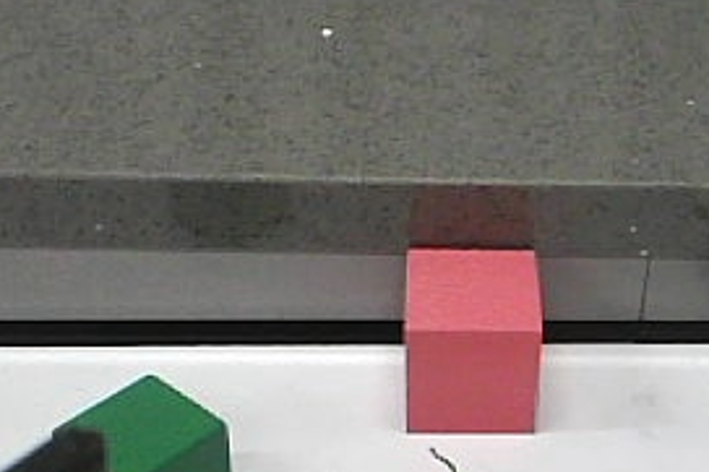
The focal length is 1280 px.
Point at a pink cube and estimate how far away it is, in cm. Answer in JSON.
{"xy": [475, 301], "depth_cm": 55.9}
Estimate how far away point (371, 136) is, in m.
0.61
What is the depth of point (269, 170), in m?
0.58
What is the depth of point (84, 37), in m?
0.68
